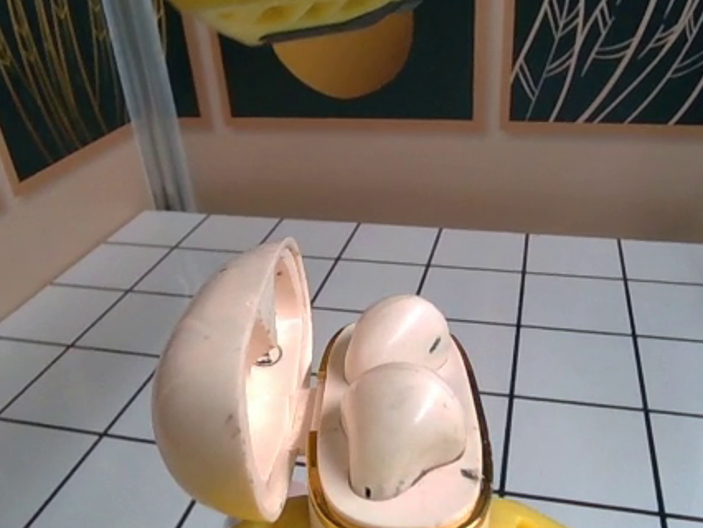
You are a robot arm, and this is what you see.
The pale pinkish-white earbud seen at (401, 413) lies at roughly 0.072 m from the camera.
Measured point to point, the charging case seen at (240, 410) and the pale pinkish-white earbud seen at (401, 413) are 0.018 m apart.
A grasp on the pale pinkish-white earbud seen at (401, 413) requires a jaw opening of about 0.014 m.
